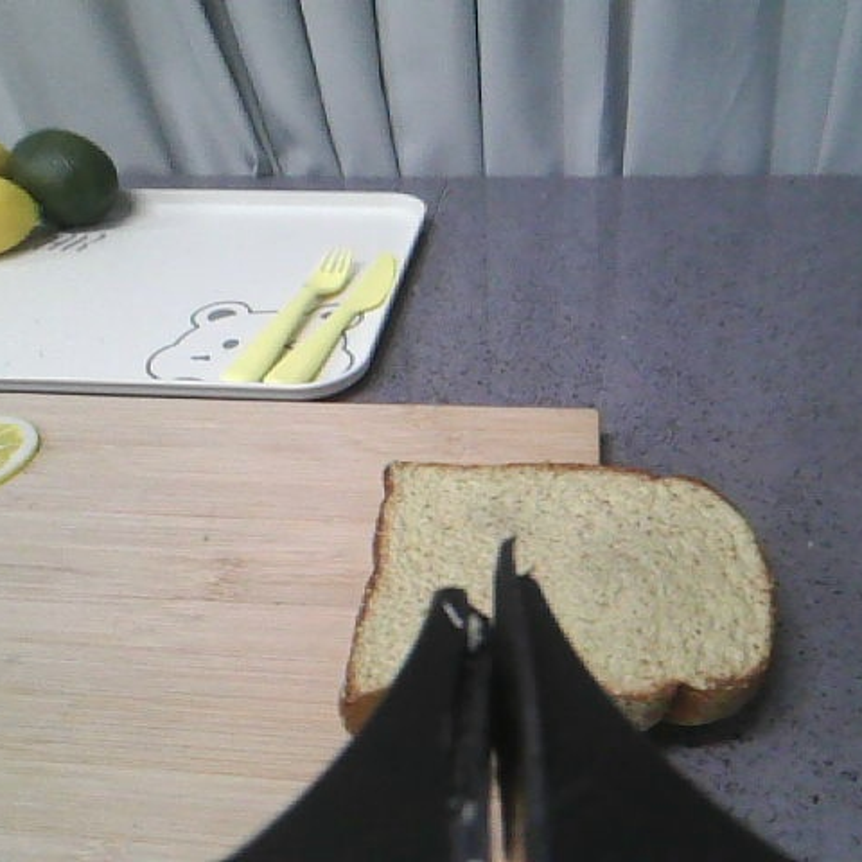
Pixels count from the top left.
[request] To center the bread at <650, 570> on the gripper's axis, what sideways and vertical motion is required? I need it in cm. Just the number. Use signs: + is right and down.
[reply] 5.9, 9.3
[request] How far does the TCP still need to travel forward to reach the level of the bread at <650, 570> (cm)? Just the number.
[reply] 17.7
